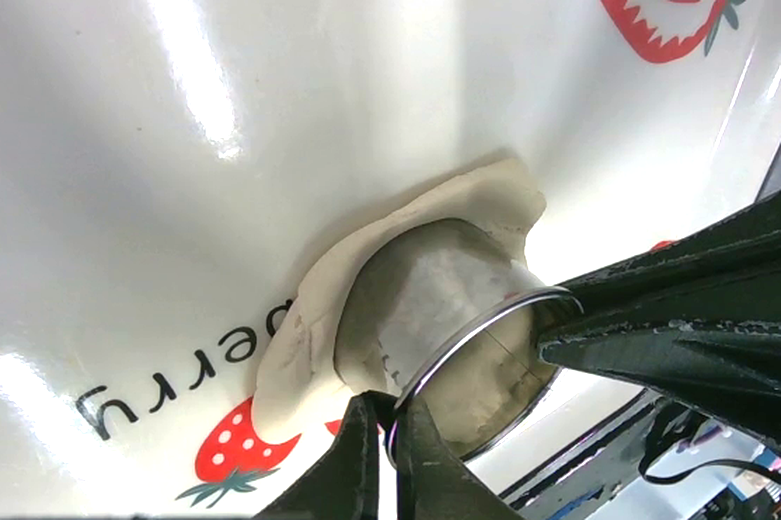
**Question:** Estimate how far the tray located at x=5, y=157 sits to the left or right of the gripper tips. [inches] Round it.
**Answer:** Something like 2 in to the left.

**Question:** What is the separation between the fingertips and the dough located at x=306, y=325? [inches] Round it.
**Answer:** Around 1 in to the dough located at x=306, y=325.

